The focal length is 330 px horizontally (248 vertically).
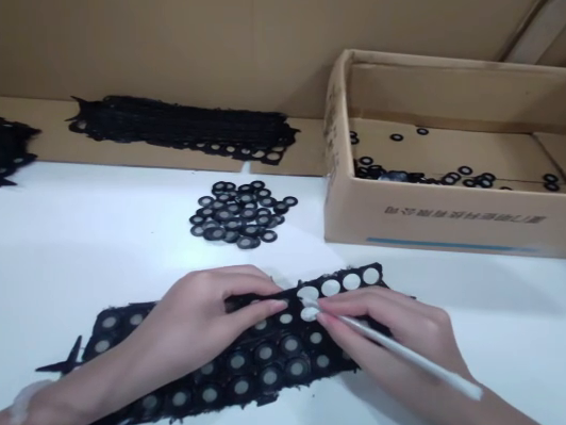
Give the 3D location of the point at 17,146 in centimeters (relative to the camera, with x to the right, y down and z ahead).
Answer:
(-34.0, -11.4, 44.8)

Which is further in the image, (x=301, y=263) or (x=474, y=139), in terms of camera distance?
(x=474, y=139)

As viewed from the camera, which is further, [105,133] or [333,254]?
[105,133]

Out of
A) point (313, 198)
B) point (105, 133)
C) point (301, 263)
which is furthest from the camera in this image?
point (105, 133)

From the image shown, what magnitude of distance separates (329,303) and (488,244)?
21.8 centimetres

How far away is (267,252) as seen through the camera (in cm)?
37.9

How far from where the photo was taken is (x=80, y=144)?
1.546 ft

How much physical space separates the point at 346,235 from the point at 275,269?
88 mm

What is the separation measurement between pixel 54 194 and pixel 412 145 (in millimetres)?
480

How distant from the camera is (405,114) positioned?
0.484 m

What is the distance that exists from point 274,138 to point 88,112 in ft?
0.923

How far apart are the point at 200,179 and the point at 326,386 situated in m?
0.313

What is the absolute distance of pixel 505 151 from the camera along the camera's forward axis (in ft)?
1.571

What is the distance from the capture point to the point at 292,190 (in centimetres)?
43.6

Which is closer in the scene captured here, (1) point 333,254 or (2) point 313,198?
(1) point 333,254

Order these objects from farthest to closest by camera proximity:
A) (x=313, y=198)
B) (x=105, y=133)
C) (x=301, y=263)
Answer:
(x=105, y=133), (x=313, y=198), (x=301, y=263)

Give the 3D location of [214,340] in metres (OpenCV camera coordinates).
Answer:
(-0.044, 0.113, 0.255)

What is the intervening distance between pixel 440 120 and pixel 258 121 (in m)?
0.295

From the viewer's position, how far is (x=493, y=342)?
0.327 meters

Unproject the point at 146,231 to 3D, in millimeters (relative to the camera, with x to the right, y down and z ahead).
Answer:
(-147, 25, 390)

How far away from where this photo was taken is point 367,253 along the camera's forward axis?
38.0cm

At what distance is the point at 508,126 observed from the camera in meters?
0.498

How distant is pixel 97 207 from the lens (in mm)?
408
